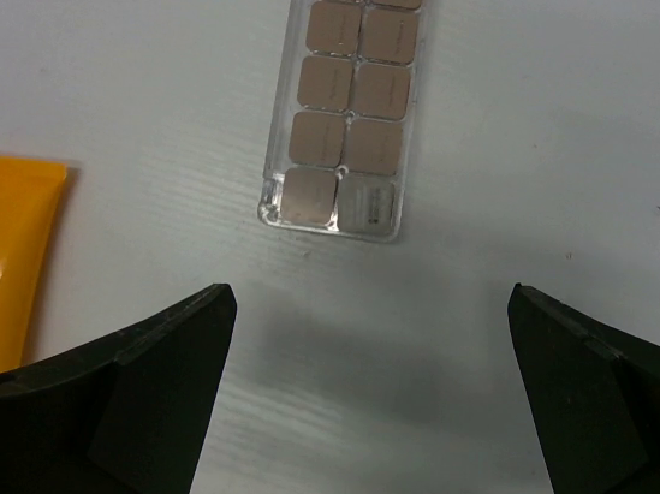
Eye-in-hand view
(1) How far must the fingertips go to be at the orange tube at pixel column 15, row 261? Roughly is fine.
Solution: It's 13 centimeters.
